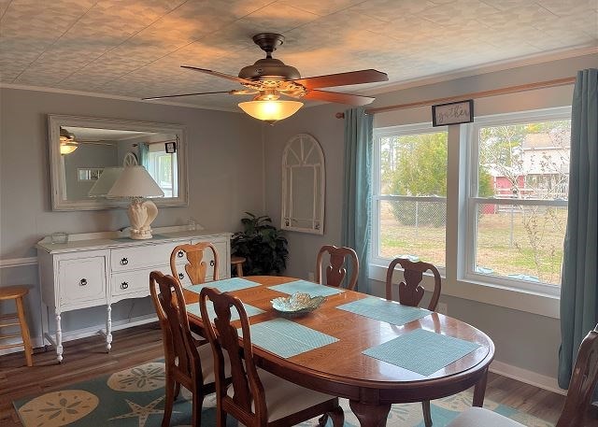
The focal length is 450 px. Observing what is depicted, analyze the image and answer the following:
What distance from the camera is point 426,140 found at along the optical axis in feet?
12.6

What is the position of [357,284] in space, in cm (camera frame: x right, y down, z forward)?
(53, 65, 411)

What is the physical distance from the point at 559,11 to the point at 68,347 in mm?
4230

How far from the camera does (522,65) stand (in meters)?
3.05

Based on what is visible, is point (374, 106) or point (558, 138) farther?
point (374, 106)

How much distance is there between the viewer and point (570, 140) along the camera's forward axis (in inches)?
112

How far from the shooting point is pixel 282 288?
2.93 m

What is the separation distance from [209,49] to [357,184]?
74.0 inches

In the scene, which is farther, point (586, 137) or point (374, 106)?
point (374, 106)

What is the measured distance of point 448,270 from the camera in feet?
11.7

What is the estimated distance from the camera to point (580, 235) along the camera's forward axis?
2744 millimetres

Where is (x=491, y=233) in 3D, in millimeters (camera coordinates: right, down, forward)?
(1471, 150, 3451)

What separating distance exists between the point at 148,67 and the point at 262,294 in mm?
1738

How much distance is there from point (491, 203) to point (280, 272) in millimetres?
2484

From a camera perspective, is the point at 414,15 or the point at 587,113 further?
the point at 587,113

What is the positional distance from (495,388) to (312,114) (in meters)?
2.97

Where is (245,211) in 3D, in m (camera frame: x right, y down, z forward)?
(-0.62, -0.02, 5.18)

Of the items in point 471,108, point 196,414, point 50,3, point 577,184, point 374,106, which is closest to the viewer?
point 50,3

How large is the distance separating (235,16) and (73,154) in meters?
2.55

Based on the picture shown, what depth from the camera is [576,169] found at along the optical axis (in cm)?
275

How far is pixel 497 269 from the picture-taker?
3.42 m

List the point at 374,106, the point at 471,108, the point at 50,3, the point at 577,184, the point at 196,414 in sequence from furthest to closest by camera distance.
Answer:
the point at 374,106, the point at 471,108, the point at 577,184, the point at 196,414, the point at 50,3

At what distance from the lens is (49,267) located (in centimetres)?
353
